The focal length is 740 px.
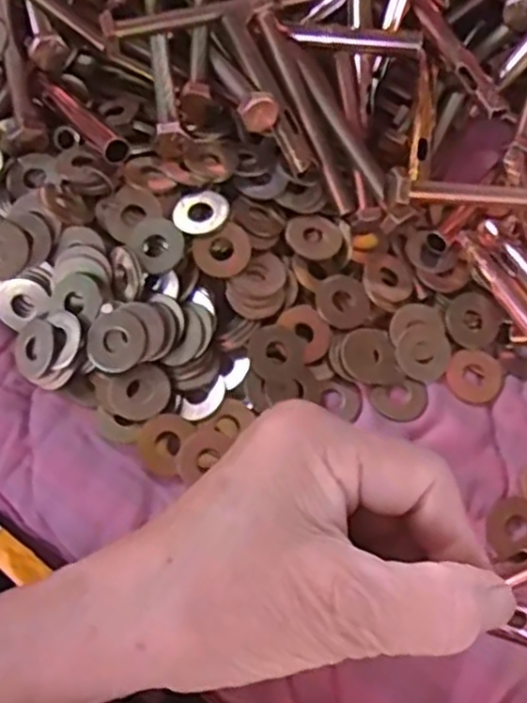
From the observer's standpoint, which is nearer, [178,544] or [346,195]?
[178,544]

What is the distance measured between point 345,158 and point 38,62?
0.502 ft

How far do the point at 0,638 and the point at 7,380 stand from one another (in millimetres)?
135

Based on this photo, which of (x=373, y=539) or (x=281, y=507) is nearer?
(x=281, y=507)

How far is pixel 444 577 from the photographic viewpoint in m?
0.191

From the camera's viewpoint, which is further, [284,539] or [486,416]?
[486,416]

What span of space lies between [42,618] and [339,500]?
0.279 feet

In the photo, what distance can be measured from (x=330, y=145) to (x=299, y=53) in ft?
0.155

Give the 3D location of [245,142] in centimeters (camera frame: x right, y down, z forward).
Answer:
(-0.9, -10.0, 35.2)

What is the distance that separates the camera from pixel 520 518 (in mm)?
302

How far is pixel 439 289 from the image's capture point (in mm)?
334

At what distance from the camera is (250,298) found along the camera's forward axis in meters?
0.316

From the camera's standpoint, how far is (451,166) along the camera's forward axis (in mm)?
371

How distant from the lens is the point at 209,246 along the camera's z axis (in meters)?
0.316

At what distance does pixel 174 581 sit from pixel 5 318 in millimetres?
171

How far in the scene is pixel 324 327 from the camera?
320 millimetres

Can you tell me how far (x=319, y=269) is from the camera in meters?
0.329

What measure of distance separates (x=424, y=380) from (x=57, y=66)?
23.1cm

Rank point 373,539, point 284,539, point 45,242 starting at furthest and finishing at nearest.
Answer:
point 45,242
point 373,539
point 284,539

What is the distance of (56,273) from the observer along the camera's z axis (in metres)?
0.316

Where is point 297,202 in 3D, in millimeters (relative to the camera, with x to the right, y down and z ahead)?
(15, -68, 337)

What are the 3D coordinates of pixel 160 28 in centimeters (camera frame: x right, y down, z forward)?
(-4.8, -15.1, 34.6)

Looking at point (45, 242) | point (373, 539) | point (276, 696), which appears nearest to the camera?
point (373, 539)
